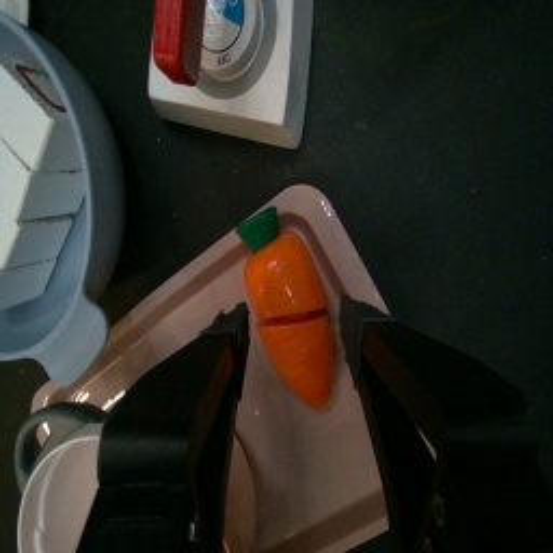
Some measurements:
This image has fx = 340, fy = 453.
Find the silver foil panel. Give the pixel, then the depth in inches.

no silver foil panel in this image

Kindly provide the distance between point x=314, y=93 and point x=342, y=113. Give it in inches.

0.7 inches

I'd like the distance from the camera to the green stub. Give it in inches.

6.3 inches

